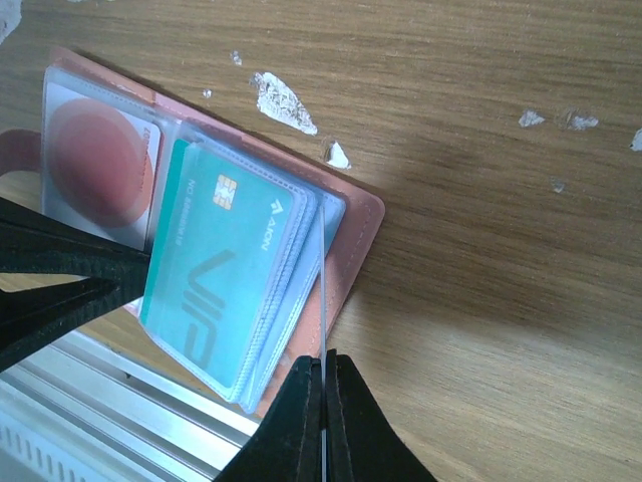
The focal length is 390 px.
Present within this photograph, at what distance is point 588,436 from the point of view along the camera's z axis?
12.0 cm

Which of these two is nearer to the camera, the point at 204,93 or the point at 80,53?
the point at 204,93

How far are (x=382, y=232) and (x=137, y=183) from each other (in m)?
0.105

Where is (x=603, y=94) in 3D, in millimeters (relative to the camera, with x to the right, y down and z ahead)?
(72, -38, 99)

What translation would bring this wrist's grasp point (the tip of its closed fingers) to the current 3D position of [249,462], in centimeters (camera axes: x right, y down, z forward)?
(-1.0, -0.4, -4.4)

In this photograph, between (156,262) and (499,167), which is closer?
(499,167)

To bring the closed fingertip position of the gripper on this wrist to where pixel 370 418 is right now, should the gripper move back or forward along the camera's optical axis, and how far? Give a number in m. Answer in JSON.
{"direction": "back", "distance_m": 0.034}

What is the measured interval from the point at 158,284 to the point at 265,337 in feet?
0.174

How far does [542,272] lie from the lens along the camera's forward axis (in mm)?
114

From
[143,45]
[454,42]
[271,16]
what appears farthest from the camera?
[143,45]

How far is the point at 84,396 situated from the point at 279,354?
6.07 inches

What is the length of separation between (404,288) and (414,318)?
1.1 cm

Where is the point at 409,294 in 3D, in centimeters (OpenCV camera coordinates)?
(2.9, 1.8, 13.3)

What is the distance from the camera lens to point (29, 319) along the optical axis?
5.88 inches

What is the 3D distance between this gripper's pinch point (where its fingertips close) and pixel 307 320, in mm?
53

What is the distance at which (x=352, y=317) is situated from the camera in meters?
0.144

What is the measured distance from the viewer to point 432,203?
123 mm

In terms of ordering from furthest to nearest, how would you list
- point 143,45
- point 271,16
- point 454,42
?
point 143,45 > point 271,16 > point 454,42

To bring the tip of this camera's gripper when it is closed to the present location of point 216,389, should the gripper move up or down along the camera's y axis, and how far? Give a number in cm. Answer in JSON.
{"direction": "down", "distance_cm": 2.8}

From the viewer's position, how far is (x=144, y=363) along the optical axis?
0.656 ft

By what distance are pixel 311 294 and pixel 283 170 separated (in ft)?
0.151

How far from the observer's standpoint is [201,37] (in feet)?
0.468

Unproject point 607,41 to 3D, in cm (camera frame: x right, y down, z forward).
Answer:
(7.1, -5.0, 9.6)

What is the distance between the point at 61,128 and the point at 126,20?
0.059m

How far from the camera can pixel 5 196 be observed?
0.216 meters

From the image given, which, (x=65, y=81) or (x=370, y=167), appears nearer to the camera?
(x=370, y=167)

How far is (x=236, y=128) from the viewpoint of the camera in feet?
0.476
